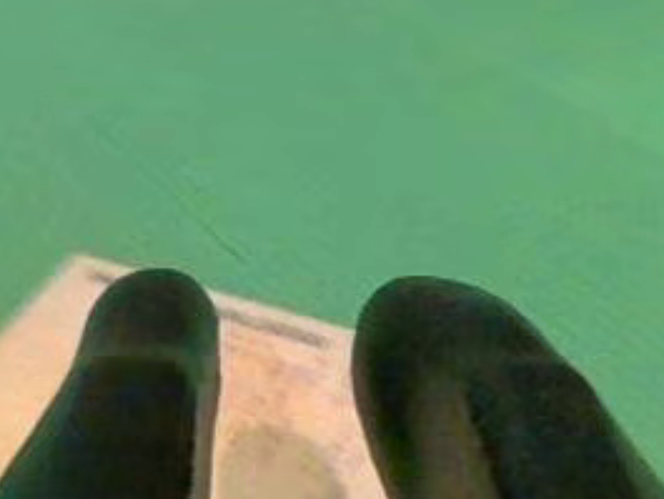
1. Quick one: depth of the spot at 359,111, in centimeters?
I'd estimate 24.6 centimeters.
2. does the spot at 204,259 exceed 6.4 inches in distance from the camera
yes
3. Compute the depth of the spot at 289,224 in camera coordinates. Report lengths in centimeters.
Somewhere near 21.7 centimeters.
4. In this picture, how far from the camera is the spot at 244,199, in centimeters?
The camera is 22.2 centimeters from the spot at 244,199.
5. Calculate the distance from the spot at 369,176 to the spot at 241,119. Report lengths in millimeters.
It comes to 36 millimeters.
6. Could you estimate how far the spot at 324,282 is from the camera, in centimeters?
Maybe 20.4 centimeters.
